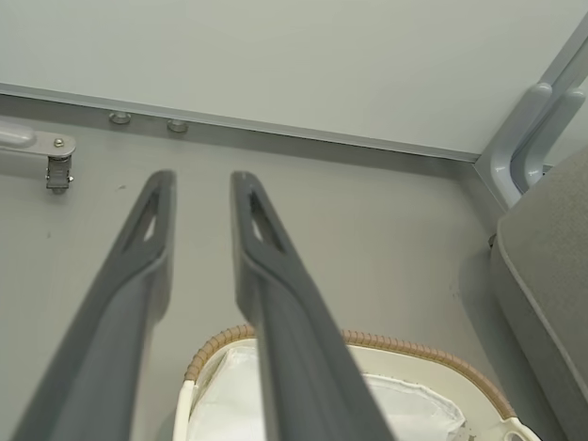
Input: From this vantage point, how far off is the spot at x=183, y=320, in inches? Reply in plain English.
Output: The spot at x=183, y=320 appears at a camera distance of 23.0 in.
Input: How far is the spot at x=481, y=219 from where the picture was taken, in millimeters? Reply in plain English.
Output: The spot at x=481, y=219 lies at roughly 942 mm from the camera.
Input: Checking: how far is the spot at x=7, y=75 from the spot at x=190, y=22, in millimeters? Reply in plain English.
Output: The spot at x=7, y=75 and the spot at x=190, y=22 sit about 313 mm from each other.
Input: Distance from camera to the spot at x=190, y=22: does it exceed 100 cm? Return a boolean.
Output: false
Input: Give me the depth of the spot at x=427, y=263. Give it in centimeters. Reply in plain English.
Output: In camera coordinates, the spot at x=427, y=263 has a depth of 81.1 cm.
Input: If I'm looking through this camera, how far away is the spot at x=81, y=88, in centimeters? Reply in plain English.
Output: The spot at x=81, y=88 is at a depth of 69.2 cm.
